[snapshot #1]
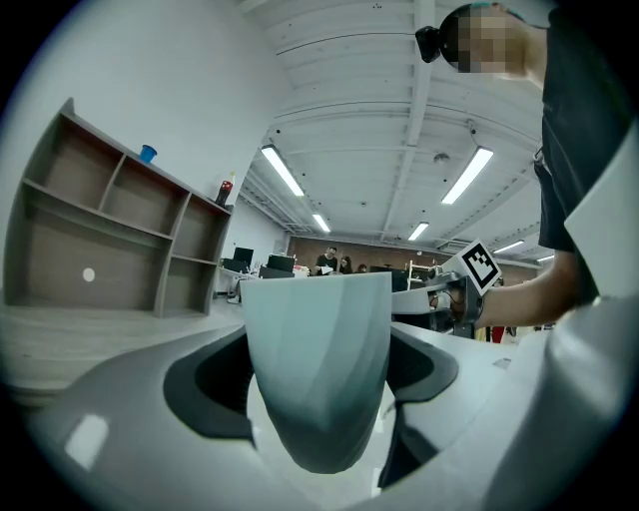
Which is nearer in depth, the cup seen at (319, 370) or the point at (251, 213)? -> the cup seen at (319, 370)
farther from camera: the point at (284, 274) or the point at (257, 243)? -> the point at (257, 243)
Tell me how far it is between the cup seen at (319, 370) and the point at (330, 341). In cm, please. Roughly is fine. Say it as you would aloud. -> two centimetres
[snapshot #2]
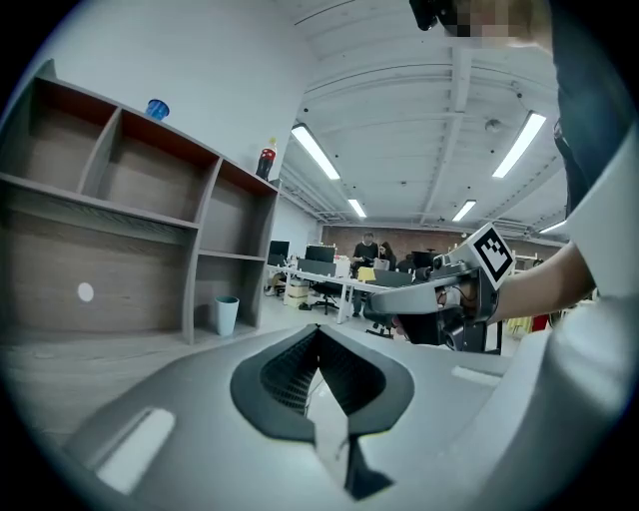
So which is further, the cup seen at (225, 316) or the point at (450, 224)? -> the point at (450, 224)
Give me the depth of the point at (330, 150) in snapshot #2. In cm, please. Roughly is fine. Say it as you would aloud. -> two hundred thirty centimetres
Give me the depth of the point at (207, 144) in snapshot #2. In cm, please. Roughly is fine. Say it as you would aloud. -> thirty-nine centimetres
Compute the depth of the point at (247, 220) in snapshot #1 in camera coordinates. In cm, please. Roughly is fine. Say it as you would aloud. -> four hundred five centimetres
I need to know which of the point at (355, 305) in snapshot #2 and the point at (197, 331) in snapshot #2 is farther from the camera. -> the point at (355, 305) in snapshot #2
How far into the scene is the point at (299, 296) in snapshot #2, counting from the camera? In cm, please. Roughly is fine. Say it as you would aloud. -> two hundred ninety-nine centimetres
